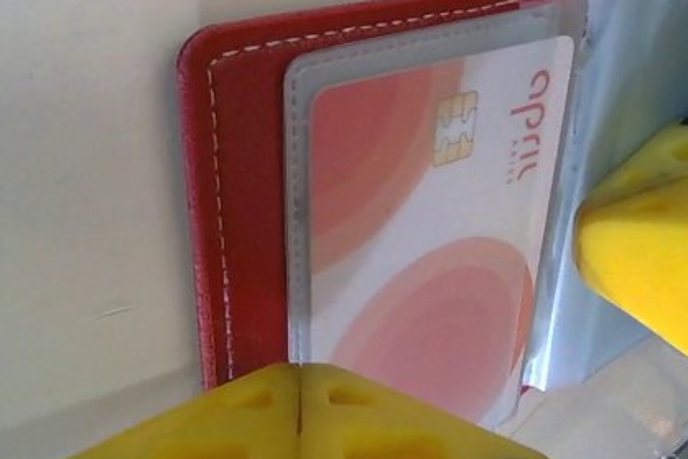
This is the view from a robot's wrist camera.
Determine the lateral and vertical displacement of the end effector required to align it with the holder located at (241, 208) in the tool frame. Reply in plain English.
The alignment correction needed for the holder located at (241, 208) in the gripper frame is 0.008 m left and 0.029 m up.
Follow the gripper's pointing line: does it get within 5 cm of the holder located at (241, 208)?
Yes.
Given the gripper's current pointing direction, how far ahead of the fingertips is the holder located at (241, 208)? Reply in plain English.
The approach depth from the fingertips to the holder located at (241, 208) is about 0.005 m.
